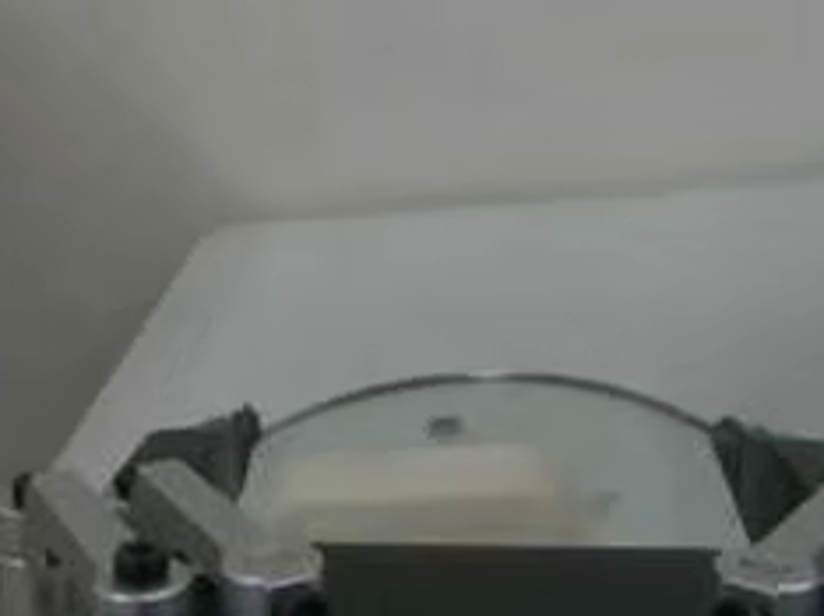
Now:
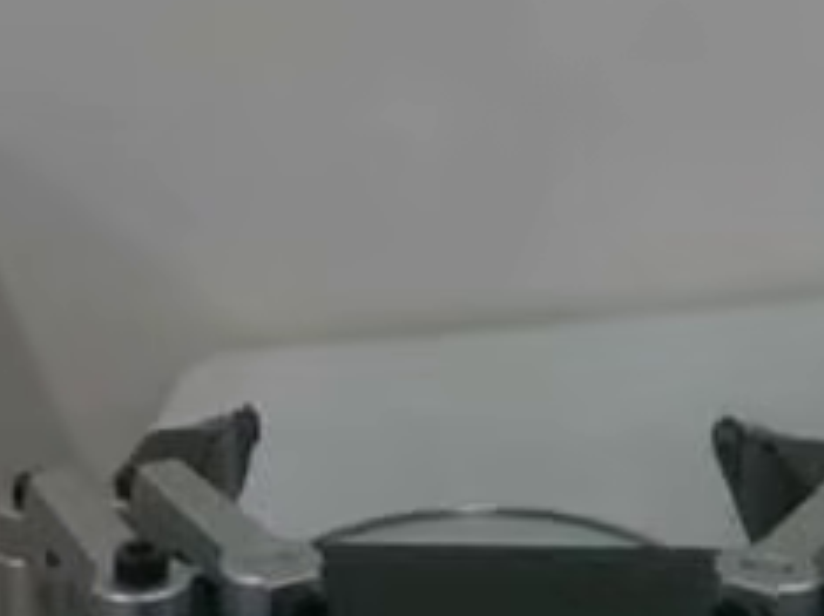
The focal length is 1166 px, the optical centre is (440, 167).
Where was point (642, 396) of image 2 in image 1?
[657, 269]
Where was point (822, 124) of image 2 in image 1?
out of view
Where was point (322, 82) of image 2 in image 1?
out of view
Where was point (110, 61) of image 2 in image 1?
out of view
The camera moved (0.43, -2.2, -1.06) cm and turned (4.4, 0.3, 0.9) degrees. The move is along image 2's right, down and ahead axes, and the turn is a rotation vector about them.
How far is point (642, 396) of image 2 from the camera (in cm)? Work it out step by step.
In image 1: (657, 269)
Lens distortion: small
Corrected for the turn = (657, 269) rotated by (-4.4, -0.3, -0.9) degrees = (655, 356)
Shift in y = 356 - 396 = -40 px
Pixels from centre = 356 - 167 = 189 px
Depth = (focal length * move down - pixels from centre * move ahead) / shift = (1166 * (-2.2) - 189 * (-1.06)) / (-40) = (-2565.2 - (-200.34)) / (-40) = -2364.86 / (-40) = 59.1 cm
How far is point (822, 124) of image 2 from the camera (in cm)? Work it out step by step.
In image 1: out of view, so can't triangulate
Depth by eye ~ 64.0 cm
